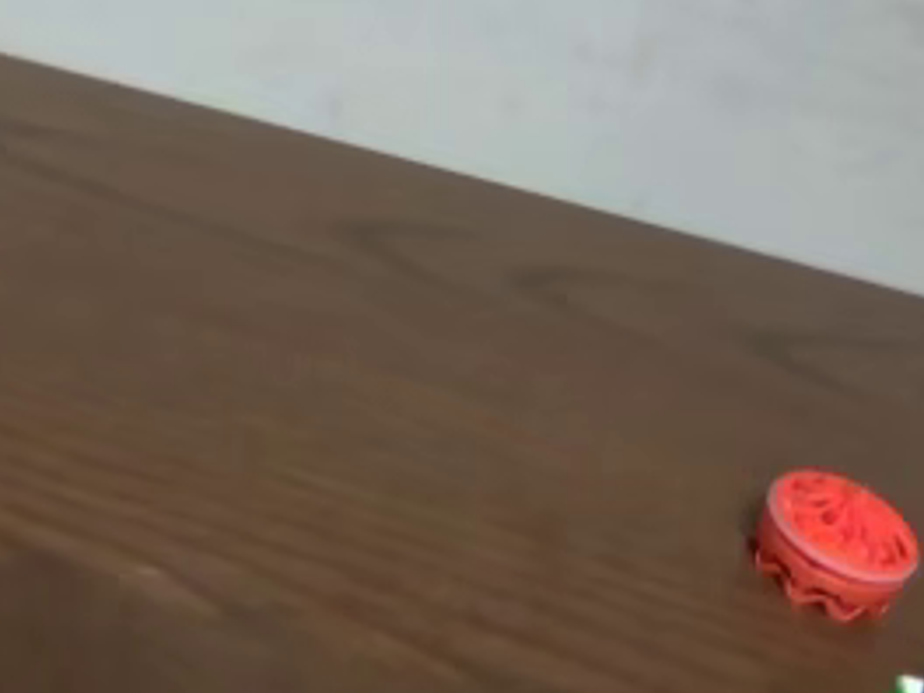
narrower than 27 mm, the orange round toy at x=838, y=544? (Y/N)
N
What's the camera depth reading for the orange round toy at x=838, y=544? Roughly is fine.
Somewhere near 376 mm.
